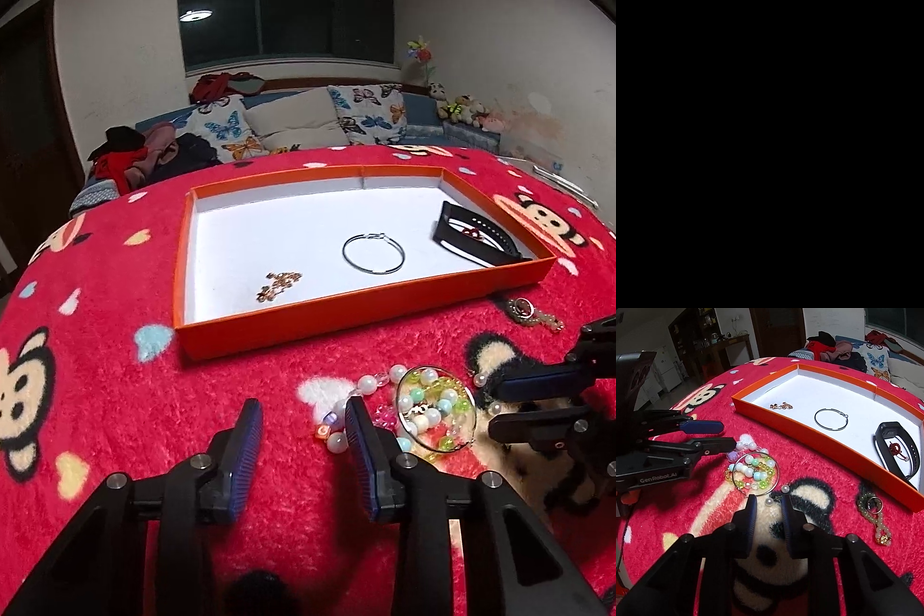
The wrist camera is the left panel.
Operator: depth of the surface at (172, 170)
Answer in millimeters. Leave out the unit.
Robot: 1140
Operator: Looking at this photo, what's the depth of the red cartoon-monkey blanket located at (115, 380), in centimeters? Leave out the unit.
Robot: 15
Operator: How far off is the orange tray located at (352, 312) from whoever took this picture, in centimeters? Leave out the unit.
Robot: 16
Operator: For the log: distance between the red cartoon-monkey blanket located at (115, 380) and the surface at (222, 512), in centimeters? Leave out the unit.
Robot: 13
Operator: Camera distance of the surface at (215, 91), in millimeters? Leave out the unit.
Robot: 1352
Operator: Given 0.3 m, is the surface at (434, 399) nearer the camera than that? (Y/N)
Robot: Y
